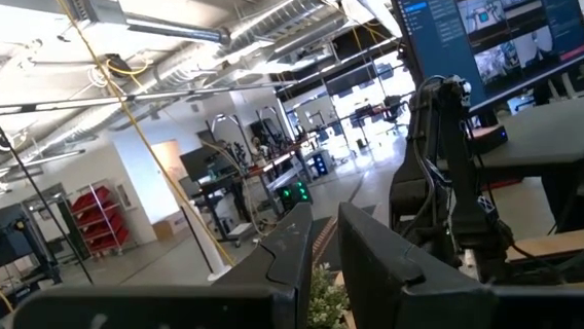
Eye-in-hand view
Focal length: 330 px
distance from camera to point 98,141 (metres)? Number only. 5.872
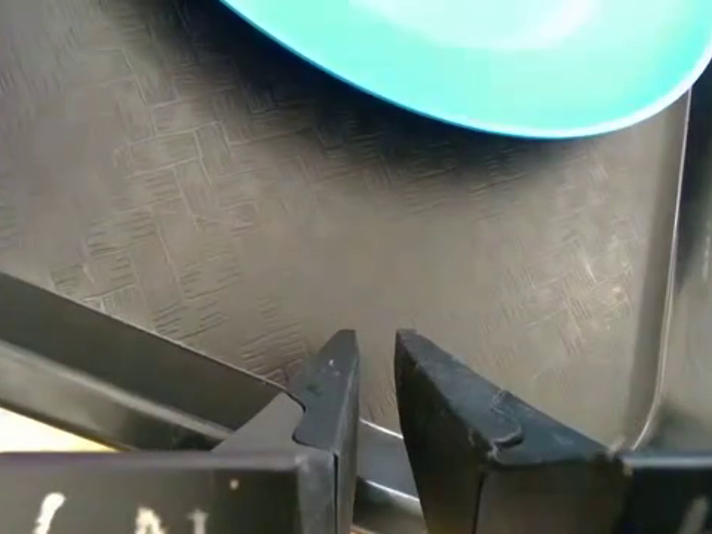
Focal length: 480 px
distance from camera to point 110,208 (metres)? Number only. 0.110
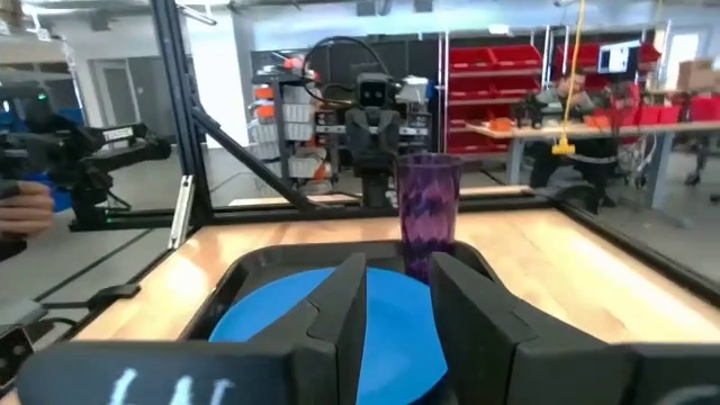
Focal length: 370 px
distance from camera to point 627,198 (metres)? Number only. 2.983
